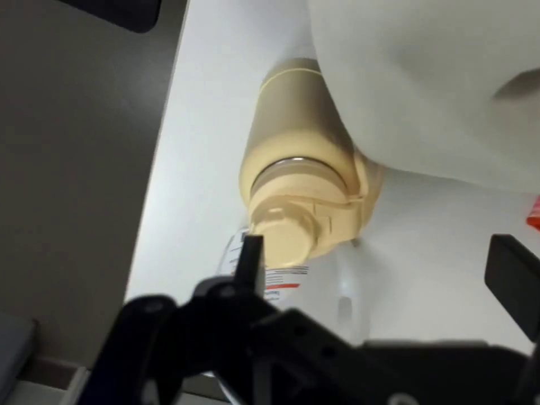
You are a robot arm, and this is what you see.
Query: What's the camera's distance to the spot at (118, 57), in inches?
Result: 52.8in
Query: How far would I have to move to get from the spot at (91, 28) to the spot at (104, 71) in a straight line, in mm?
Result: 128mm
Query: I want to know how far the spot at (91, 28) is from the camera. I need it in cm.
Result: 130.0cm
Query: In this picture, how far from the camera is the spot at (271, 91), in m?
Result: 0.382m
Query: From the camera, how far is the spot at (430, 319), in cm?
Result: 65.6cm
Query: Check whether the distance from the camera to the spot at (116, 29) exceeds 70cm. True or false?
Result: true
